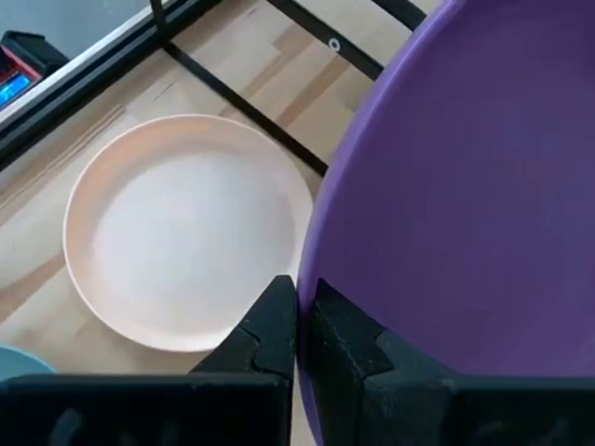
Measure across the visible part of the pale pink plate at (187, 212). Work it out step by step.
Physical size: about 18.9 cm
Edge pixels: (90, 309), (275, 144)
Size in pixels = sqrt((275 - 90)^2 + (309 - 144)^2) = 248 px
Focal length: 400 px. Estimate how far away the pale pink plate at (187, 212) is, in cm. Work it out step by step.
Depth = focal length * physical size / size in pixels = 400 * 18.9 / 248 = 30.5 cm
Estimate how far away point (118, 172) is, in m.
0.32
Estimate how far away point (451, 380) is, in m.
0.04
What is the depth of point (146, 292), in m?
0.30
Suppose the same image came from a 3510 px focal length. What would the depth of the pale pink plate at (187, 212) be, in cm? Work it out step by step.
Depth = focal length * physical size / size in pixels = 3510 * 18.9 / 248 = 267.5 cm
